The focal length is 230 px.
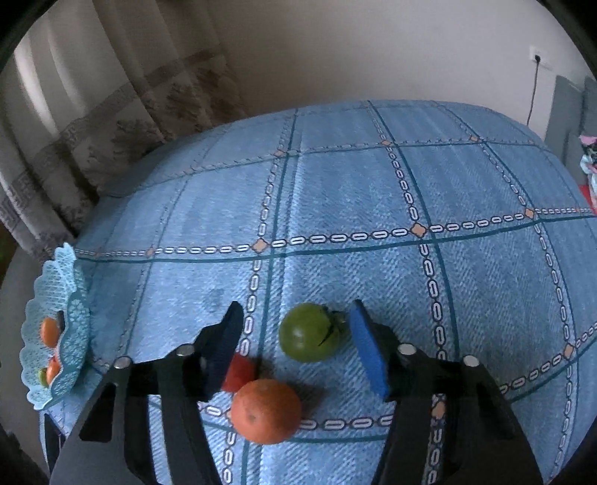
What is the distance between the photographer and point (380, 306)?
5.36 inches

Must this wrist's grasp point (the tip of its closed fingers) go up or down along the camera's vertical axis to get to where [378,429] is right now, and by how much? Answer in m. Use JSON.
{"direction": "down", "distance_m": 0.067}

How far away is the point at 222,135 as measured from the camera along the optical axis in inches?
13.39

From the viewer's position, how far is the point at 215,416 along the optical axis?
0.113 metres

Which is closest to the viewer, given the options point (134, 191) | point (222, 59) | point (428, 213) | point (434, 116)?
point (428, 213)

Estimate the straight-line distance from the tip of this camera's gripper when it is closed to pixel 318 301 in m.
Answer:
0.024

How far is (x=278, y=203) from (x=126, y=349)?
0.646ft

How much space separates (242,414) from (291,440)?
0.039 metres

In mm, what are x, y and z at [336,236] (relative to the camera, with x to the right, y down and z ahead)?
(31, -8, 173)

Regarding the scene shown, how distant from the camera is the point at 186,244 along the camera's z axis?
20.1cm

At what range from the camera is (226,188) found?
236 millimetres

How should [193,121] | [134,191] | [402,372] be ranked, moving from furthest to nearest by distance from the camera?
1. [193,121]
2. [134,191]
3. [402,372]

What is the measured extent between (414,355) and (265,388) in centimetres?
7.4

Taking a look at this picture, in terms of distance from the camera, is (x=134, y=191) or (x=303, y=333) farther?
(x=134, y=191)

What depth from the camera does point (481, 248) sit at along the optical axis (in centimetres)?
13.4

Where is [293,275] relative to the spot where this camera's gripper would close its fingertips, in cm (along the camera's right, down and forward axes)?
(-0.3, -1.6, 3.3)

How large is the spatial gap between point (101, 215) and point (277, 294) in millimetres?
350

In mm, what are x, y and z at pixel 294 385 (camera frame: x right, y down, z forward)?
(-1, 83, 119)

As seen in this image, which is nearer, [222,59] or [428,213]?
[428,213]

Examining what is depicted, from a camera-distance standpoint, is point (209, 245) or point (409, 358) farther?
point (209, 245)

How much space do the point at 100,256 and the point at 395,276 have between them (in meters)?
0.343

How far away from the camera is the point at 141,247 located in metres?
0.215

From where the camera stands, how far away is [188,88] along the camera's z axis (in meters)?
0.498

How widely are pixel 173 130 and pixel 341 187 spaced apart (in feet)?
1.878

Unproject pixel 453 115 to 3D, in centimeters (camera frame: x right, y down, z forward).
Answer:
(23.8, -19.8, 24.5)

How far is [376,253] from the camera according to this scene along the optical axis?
0.158 metres

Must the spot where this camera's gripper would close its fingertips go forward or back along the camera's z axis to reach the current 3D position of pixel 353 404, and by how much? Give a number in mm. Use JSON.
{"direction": "back", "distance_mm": 24}
